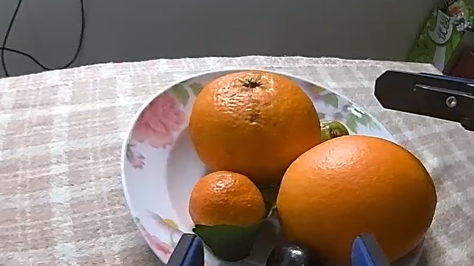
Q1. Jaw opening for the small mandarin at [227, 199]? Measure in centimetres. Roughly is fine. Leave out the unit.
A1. 4

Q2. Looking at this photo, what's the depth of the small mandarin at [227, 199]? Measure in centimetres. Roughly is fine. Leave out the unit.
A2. 15

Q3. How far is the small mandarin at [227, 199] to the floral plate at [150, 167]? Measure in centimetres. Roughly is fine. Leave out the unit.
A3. 5

